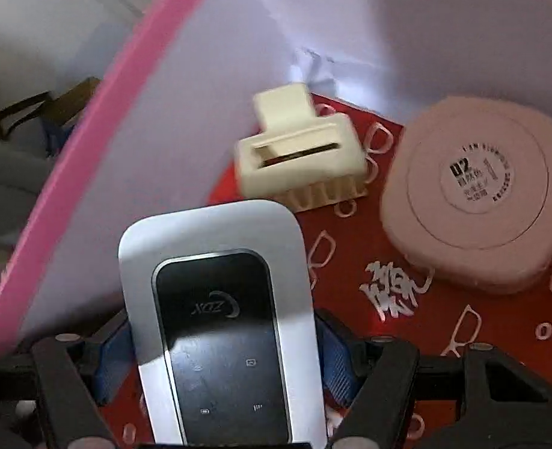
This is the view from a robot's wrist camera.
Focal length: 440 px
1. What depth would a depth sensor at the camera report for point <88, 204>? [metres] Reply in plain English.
Relative to the camera, point <88, 204> sits at a depth of 0.169 m.
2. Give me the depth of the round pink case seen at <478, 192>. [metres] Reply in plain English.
The round pink case seen at <478, 192> appears at a camera distance of 0.137 m.
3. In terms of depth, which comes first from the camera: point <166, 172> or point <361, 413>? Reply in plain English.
Out of point <166, 172> and point <361, 413>, closest to the camera is point <361, 413>.
